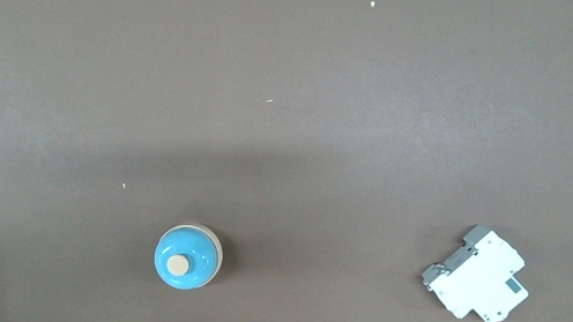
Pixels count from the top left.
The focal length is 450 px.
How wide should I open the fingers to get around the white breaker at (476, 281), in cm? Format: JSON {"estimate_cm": 7.8}
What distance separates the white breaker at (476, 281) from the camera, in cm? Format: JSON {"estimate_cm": 39.2}
